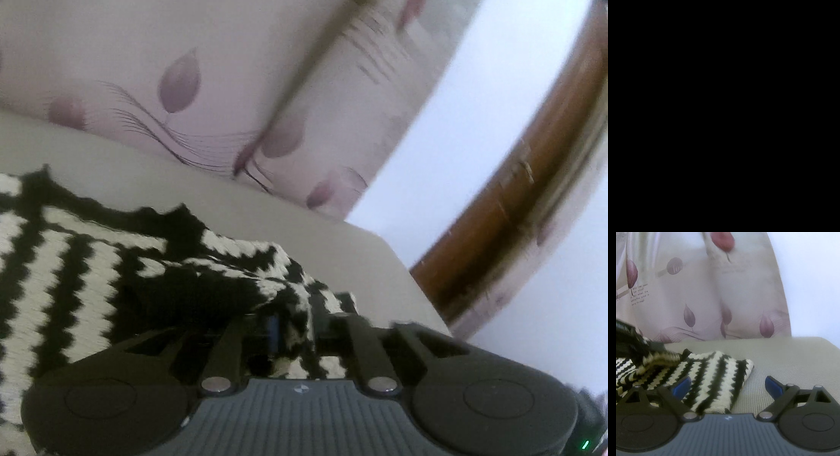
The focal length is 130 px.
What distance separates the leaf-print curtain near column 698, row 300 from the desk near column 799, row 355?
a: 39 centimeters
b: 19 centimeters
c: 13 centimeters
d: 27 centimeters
a

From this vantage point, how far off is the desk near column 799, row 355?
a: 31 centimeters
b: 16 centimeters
a

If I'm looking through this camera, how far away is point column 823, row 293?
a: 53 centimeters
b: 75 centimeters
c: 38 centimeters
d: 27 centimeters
c

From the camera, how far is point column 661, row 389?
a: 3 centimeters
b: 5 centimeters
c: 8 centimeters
c

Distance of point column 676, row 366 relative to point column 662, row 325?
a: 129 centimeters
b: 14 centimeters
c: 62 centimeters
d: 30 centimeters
d

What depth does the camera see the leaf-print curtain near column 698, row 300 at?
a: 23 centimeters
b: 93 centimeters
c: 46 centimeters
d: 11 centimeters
c

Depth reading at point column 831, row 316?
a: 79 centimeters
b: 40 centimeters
b

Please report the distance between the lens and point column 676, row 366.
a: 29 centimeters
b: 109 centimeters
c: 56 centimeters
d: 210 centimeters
a

